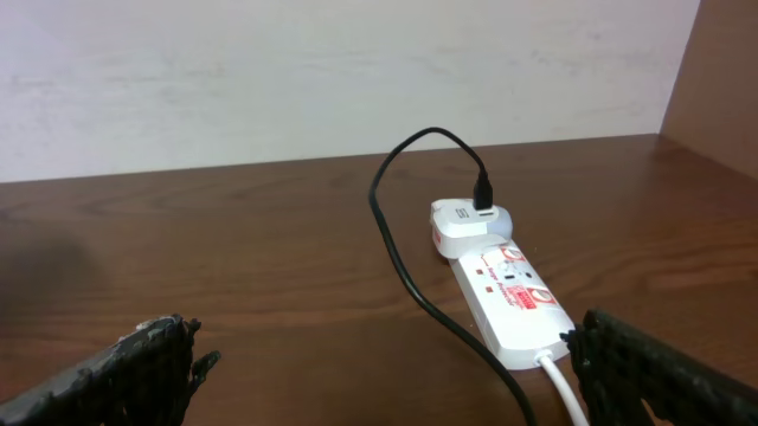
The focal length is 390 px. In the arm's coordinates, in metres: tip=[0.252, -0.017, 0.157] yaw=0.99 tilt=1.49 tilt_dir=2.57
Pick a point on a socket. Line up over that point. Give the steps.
Socket: pixel (508, 296)
Going straight down, the gripper lands: below the image
Offset right in the image ≈ 0.093 m
Offset up in the image ≈ 0.161 m
Image right, in the arm's axes = (cos(yaw), sin(yaw)) = (cos(0.99), sin(0.99)) = (0.549, 0.836)
Image up, in the arm's axes = (-sin(yaw), cos(yaw)) = (-0.836, 0.549)
Move = offset right × image right + offset up × image up = 0.093 × (0.549, 0.836) + 0.161 × (-0.836, 0.549) = (-0.084, 0.166) m
Target = tip + move = (0.252, -0.017) + (-0.084, 0.166) = (0.168, 0.149) m
Distance to move = √((-0.084)² + 0.166²) = 0.186 m
Lined up before the move (within 0.02 m)? 0.186 ≥ 0.02, so no
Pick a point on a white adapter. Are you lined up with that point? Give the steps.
White adapter: pixel (468, 225)
Going straight down, the gripper lands: below the image
Offset right in the image ≈ 0.073 m
Offset up in the image ≈ 0.224 m
Image right, in the arm's axes = (cos(yaw), sin(yaw)) = (cos(0.99), sin(0.99)) = (0.549, 0.836)
Image up, in the arm's axes = (-sin(yaw), cos(yaw)) = (-0.836, 0.549)
Move = offset right × image right + offset up × image up = 0.073 × (0.549, 0.836) + 0.224 × (-0.836, 0.549) = (-0.147, 0.184) m
Target = tip + move = (0.252, -0.017) + (-0.147, 0.184) = (0.105, 0.167) m
Distance to move = √((-0.147)² + 0.184²) = 0.236 m
Lined up (within 0.02 m)? 0.236 ≥ 0.02, so no
